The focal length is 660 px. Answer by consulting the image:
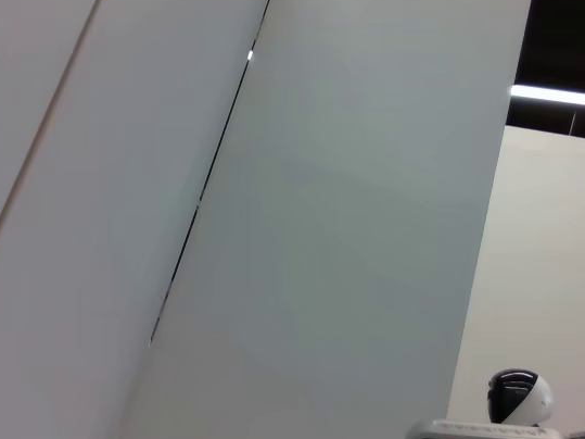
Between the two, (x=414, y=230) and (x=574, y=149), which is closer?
(x=414, y=230)

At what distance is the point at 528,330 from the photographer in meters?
2.884

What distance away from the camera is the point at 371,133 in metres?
0.930

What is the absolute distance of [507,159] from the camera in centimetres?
323.1

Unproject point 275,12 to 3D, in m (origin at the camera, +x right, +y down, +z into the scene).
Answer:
(-0.027, -0.317, 1.014)

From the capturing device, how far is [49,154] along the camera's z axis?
22.30 inches

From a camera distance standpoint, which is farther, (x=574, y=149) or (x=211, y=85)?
(x=574, y=149)

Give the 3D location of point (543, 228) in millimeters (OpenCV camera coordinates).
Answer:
(1156, 42, 3075)

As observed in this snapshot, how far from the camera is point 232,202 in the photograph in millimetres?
922

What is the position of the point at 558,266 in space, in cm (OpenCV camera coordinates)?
(119.2, 21.2, 299.5)

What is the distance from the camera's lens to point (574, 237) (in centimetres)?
304.5

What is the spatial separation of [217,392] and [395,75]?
50.5cm

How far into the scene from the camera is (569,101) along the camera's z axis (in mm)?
3890

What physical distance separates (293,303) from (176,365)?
0.564ft

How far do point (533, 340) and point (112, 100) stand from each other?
260.6 cm

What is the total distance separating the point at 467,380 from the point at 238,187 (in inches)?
86.18

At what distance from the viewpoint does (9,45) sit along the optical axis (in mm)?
490

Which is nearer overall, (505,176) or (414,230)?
(414,230)

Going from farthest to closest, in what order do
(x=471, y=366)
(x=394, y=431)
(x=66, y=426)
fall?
(x=471, y=366), (x=394, y=431), (x=66, y=426)

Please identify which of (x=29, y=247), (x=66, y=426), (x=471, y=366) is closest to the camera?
(x=29, y=247)

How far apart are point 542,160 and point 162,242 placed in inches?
108.53

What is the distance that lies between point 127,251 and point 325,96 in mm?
380

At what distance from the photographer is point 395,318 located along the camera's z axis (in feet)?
2.791
